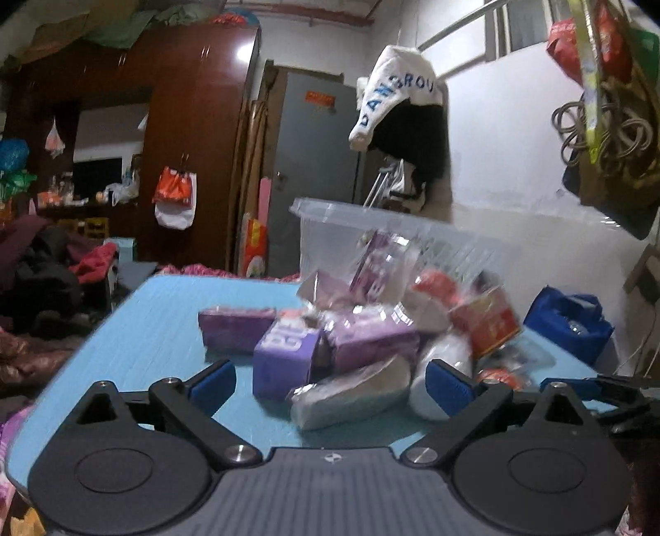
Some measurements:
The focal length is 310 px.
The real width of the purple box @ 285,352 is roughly 4.0 cm.
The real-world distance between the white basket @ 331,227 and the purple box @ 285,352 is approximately 14.0 cm.
